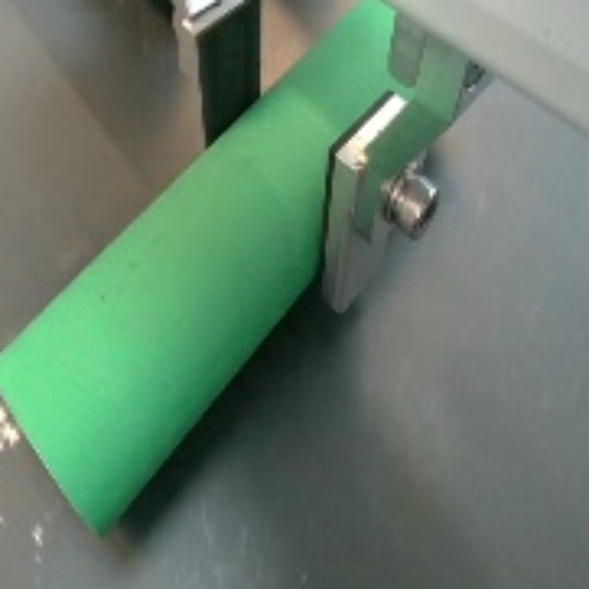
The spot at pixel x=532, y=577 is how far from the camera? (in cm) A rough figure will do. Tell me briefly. Close to 13 centimeters.
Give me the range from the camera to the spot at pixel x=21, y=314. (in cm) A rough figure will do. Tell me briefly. 15 centimeters.
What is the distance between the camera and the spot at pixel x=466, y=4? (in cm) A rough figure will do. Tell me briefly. Approximately 7 centimeters.
